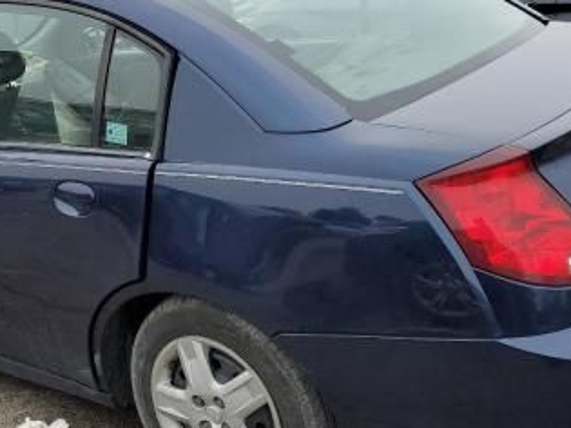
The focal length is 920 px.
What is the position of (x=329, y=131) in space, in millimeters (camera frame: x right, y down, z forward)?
(101, -193, 2153)

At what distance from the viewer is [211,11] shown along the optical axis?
97.4 inches

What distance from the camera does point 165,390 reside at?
8.23 feet

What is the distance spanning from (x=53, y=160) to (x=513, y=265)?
133cm

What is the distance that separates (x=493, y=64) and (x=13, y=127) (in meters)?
1.42

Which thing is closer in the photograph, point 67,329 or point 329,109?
point 329,109

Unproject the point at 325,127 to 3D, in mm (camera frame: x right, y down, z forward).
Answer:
(93, -202, 2162)

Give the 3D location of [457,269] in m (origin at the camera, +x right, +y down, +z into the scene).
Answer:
(0.36, 0.12, 1.96)

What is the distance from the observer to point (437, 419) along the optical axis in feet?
6.86

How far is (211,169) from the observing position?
7.34 feet

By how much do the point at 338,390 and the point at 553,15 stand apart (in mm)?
4292

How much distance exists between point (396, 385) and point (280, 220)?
17.9 inches

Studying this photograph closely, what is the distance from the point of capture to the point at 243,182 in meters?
2.17

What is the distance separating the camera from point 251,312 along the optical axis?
2.19 meters

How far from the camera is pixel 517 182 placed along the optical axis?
199cm

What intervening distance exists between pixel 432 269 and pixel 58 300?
120 centimetres

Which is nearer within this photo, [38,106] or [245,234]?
[245,234]

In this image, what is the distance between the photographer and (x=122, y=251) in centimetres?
241

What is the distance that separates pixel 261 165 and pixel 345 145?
205mm

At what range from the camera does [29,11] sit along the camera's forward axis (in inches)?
107

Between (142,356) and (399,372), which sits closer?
(399,372)
